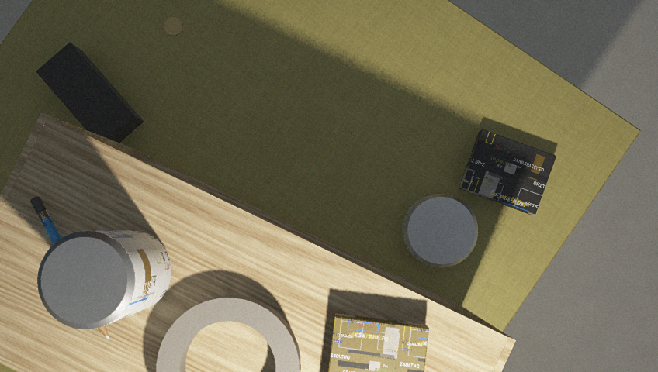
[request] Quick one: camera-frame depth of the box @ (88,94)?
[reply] 0.892m
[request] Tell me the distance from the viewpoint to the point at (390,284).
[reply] 0.636m
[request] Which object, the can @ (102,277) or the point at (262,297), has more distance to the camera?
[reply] the point at (262,297)
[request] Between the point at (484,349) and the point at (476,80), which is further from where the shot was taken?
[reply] the point at (476,80)
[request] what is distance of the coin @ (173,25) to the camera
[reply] 0.938m
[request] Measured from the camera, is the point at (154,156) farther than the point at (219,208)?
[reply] yes
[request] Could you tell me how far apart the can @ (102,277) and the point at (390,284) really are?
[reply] 0.234m
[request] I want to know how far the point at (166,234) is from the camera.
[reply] 0.641m
